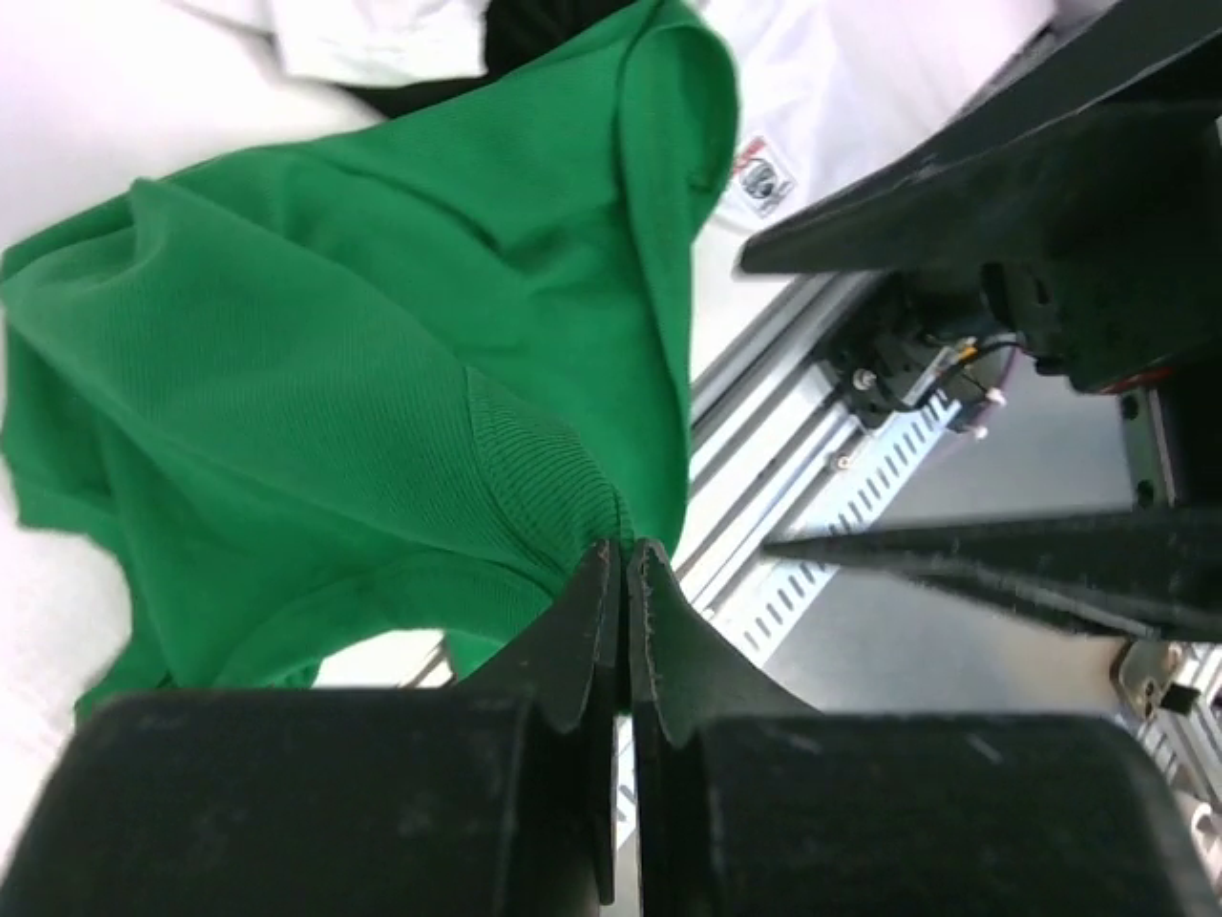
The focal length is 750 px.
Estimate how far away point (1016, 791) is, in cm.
3.1
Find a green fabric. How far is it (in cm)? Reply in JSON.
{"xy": [346, 383], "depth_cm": 19.6}
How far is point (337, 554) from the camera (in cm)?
25.3
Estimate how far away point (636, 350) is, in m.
0.367
